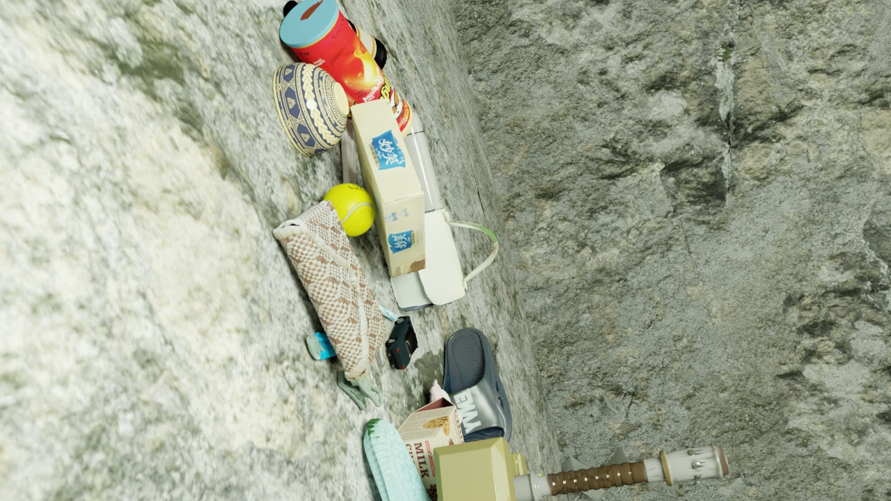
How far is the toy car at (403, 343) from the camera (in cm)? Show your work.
Edges: (410, 317), (390, 364)
Real span across the line of sight ≈ 7.4 cm
Span in the image = √((410 - 390)² + (364 - 317)²) = 51 px
Focal length ≈ 640 px
Depth = focal length · real span / span in the image = 640 · 7.4 / 51 = 92.9 cm
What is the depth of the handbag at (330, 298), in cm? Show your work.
Edges: (289, 219), (367, 375)
Real span across the line of sight ≈ 19.4 cm
Span in the image = √((367 - 289)² + (375 - 219)²) = 174 px
Depth = focal length · real span / span in the image = 640 · 19.4 / 174 = 71.4 cm
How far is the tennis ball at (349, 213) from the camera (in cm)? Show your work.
Edges: (337, 184), (367, 230)
Real span across the line of sight ≈ 6.7 cm
Span in the image = √((367 - 337)² + (230 - 184)²) = 55 px
Depth = focal length · real span / span in the image = 640 · 6.7 / 55 = 78.0 cm
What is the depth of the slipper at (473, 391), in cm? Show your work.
Edges: (456, 331), (489, 438)
Real span across the line of sight ≈ 20.2 cm
Span in the image = √((489 - 456)² + (438 - 331)²) = 112 px
Depth = focal length · real span / span in the image = 640 · 20.2 / 112 = 115.4 cm
